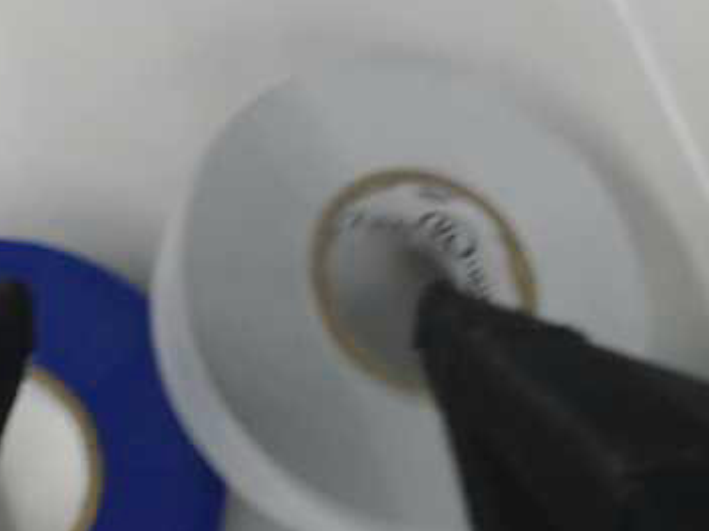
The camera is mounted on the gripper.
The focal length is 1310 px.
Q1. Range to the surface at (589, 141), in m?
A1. 0.236

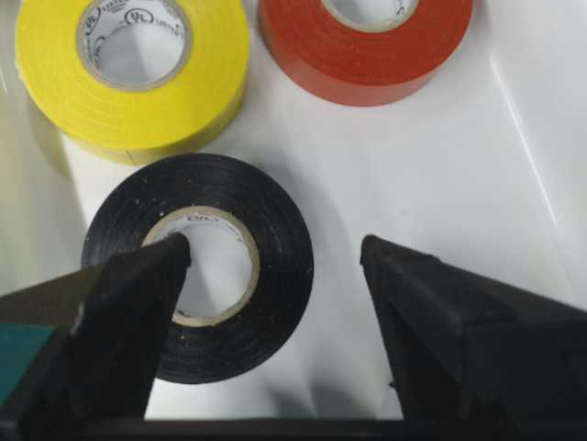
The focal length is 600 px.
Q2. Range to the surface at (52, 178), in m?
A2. 0.202

